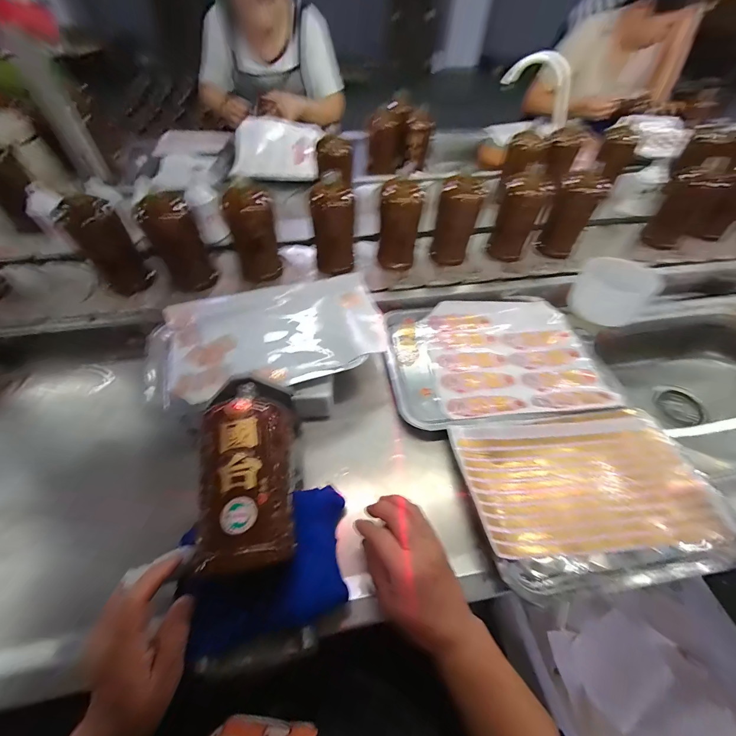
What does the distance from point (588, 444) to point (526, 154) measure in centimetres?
67.6

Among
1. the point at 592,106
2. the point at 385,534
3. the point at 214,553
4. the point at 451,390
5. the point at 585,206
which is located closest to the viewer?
the point at 214,553

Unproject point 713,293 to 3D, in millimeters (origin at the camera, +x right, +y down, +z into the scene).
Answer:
(750, -161, 723)

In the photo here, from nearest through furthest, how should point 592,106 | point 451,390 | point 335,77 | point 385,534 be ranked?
point 385,534, point 451,390, point 335,77, point 592,106

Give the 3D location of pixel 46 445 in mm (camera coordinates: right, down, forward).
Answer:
(-443, 106, 459)

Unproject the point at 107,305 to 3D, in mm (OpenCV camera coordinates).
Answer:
(-480, -115, 613)

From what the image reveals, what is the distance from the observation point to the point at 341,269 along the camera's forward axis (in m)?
0.667

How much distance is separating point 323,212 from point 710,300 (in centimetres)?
80.1

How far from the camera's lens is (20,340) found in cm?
52.6

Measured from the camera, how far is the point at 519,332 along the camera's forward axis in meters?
0.597

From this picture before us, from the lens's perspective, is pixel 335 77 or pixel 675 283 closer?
pixel 675 283

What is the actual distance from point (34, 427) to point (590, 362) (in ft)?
2.765

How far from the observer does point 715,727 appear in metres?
0.651

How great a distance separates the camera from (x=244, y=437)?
308 millimetres

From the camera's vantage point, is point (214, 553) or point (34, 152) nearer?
point (214, 553)

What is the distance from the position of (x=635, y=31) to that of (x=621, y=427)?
1448 millimetres

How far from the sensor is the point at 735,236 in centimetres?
81.9

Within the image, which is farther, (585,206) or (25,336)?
(585,206)

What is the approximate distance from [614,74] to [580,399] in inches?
59.56

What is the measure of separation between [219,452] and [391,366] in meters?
0.293

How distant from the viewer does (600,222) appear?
0.835 metres

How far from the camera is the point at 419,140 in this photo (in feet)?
3.083

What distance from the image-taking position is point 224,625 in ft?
0.976
